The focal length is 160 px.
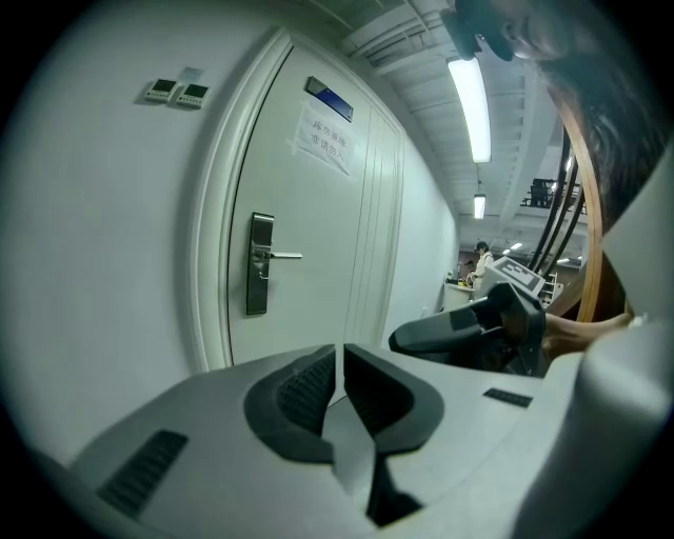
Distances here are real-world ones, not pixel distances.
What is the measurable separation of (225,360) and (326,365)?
22.43 inches

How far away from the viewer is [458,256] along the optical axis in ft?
12.118

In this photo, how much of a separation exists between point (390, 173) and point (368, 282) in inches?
28.49

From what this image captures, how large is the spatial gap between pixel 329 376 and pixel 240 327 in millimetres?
508

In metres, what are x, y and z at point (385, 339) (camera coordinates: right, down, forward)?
(0.411, 0.606, 1.257)

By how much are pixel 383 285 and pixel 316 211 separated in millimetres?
697

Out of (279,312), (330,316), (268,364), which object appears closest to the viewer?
(268,364)

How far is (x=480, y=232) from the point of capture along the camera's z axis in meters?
2.937

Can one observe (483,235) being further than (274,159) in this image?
Yes

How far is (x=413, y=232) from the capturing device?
1316 mm

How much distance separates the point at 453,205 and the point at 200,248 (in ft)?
12.566

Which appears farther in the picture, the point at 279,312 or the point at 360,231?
the point at 360,231

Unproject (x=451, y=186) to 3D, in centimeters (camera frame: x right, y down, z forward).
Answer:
(201.4, -145.3, 228.5)

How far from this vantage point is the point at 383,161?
0.855 metres

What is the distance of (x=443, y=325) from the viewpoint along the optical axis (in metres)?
0.120

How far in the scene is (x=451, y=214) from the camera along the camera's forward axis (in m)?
2.551

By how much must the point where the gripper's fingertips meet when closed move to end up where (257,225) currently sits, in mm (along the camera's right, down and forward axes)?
(-255, -186, 342)

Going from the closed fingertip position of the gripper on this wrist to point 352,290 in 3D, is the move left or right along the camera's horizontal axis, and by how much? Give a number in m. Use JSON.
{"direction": "right", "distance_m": 0.069}

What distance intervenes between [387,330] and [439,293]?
1.924 m

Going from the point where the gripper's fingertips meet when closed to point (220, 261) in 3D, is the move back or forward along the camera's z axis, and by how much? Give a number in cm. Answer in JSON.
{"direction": "forward", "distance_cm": 29.0}

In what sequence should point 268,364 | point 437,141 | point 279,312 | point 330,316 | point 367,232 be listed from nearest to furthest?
point 268,364 < point 279,312 < point 330,316 < point 367,232 < point 437,141

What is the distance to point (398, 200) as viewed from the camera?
39.64 inches

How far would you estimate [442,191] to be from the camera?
6.479 ft

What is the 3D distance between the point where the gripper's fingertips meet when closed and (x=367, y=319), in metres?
0.930

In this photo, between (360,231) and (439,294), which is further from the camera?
(439,294)

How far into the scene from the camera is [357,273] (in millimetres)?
838

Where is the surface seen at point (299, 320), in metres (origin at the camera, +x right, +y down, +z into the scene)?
(-0.157, 0.216, 0.630)
